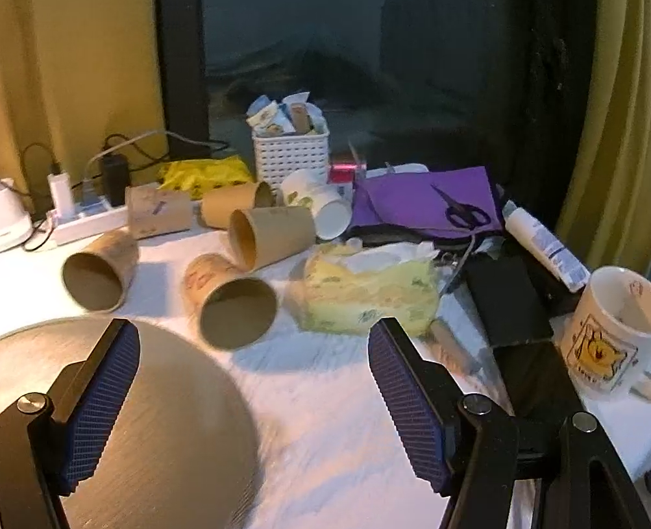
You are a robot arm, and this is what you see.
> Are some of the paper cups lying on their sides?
Yes, several of them are tipped over.
> How much deeper does the white basket seen at column 292, row 156 sit in the image than point column 99, row 479? No need to be exact. Tell me briefly.
By about 30 cm.
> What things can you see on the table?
There are paper cups, a mug, a basket, scissors, a tube, a purple item, soft plastic packs, a power strip with cables and a large round disc.
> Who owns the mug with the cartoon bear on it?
The photo can't tell me that.
> Looking at this photo, what's the depth of the point seen at column 505, row 299? No need to be exact. Answer in a sentence.
It's roughly 38 cm from the lens.
